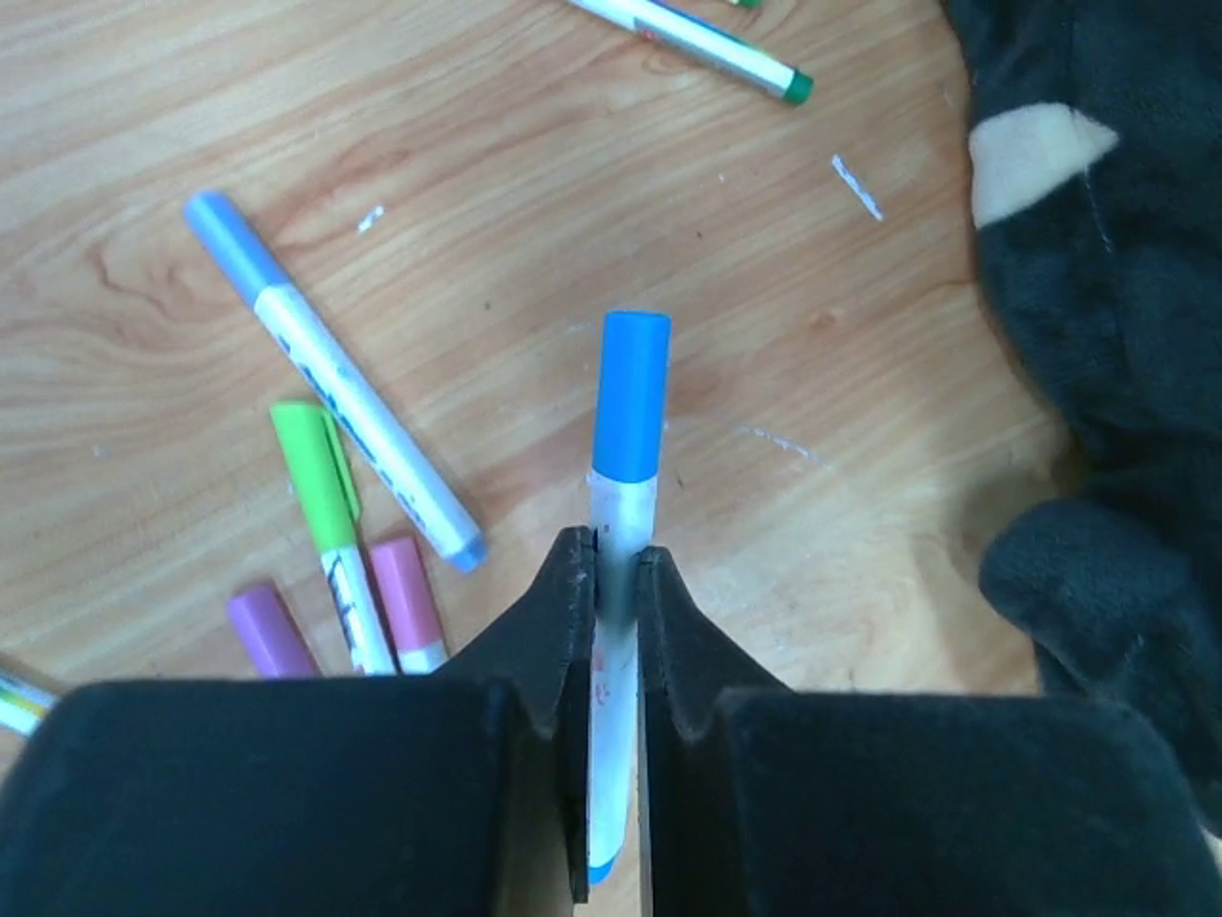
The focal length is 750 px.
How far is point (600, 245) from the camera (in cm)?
22.8
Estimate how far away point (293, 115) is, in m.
0.209
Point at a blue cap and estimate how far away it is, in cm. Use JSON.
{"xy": [631, 409], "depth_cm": 13.7}
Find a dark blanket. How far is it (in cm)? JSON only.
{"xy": [1096, 94], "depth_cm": 20.9}
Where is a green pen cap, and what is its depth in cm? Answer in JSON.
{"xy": [308, 434], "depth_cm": 19.9}
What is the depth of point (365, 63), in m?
0.214
